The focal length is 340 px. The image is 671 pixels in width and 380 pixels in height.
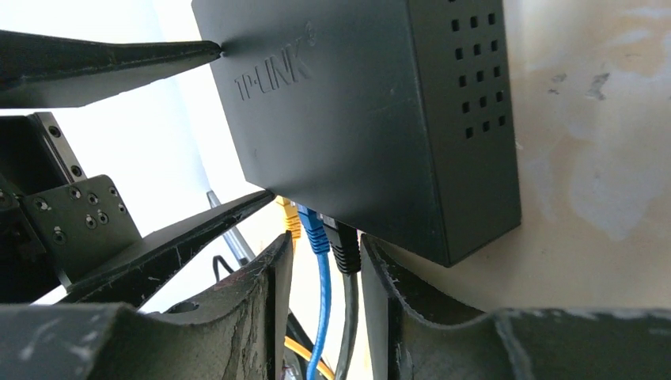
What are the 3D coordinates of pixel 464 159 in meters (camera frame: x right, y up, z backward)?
(0.024, 0.006, -0.065)

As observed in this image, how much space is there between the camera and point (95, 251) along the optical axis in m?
0.150

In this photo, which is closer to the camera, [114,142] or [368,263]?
[368,263]

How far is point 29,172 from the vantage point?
15.2 centimetres

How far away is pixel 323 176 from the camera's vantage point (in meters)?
0.106

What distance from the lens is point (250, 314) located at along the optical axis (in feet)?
0.233

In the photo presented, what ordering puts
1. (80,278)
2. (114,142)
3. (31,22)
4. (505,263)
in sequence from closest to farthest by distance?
(505,263)
(80,278)
(31,22)
(114,142)

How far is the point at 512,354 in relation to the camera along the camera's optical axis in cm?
3.2

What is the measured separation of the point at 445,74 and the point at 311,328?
28.1cm

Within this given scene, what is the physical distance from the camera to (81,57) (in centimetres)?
12.0

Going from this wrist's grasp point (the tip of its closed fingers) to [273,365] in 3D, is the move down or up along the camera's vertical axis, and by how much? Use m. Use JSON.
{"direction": "down", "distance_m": 0.029}

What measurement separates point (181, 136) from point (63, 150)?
1.521 ft

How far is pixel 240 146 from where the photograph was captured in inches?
7.23

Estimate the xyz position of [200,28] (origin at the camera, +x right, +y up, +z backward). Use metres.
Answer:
(-0.070, 0.084, -0.175)

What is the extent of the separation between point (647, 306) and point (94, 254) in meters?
0.186

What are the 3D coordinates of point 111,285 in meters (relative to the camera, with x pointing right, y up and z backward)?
(-0.082, -0.034, -0.123)

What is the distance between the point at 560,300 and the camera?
7.8cm

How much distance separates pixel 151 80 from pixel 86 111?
0.466 m

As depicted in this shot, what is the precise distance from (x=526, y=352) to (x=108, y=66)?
0.495 ft

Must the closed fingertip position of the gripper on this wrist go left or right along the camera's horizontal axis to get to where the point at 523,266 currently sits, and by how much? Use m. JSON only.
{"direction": "right", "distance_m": 0.050}

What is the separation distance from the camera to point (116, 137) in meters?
0.545

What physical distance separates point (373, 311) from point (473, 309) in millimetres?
40

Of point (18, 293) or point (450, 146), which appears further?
point (18, 293)

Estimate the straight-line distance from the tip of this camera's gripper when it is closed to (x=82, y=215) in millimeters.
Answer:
109

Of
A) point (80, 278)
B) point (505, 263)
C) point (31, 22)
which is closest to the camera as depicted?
point (505, 263)

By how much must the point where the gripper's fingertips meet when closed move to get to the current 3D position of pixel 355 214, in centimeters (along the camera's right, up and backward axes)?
(1.0, 1.4, 5.3)
